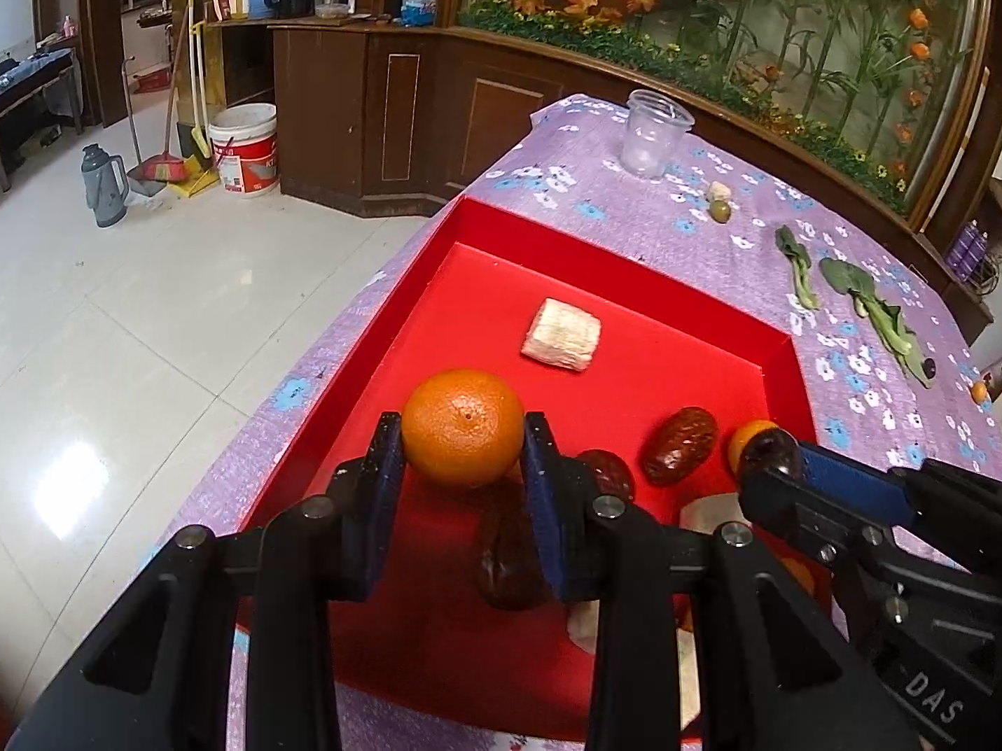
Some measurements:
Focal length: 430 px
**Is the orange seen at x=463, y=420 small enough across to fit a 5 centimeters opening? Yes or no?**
Yes

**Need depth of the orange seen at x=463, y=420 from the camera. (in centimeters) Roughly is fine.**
10 centimeters

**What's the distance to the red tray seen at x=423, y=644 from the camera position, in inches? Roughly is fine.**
4 inches

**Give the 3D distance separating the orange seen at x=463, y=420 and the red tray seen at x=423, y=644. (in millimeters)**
87 millimeters

